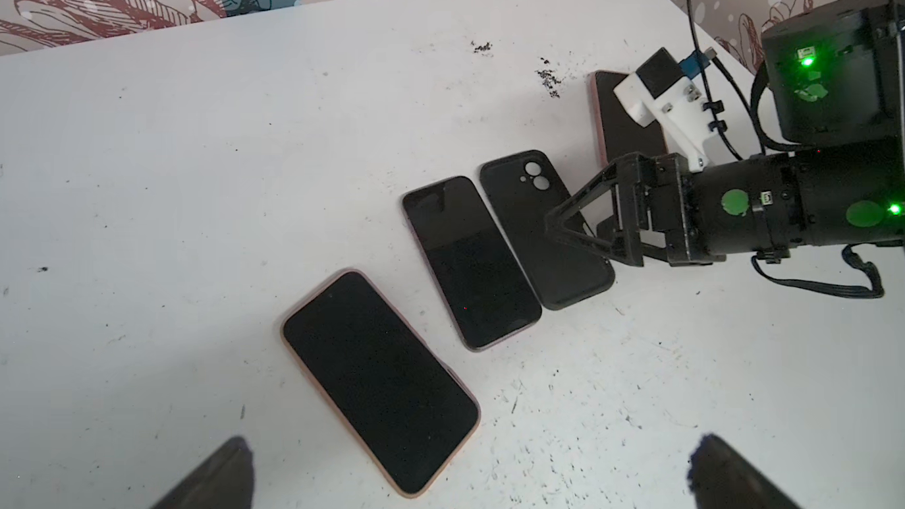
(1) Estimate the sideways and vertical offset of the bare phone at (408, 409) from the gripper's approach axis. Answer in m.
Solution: It's 0.04 m left and 0.17 m down in the gripper's frame.
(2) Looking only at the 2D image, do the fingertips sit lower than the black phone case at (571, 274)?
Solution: Yes.
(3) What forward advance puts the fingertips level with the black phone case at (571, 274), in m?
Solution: About 0.26 m.
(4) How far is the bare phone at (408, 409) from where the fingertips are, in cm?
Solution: I'd put it at 23 cm.
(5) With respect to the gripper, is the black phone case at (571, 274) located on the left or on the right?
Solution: Right for the black phone case at (571, 274).
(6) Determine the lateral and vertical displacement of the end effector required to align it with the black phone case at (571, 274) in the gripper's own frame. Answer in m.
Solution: Go 0.09 m right and 0.14 m down.
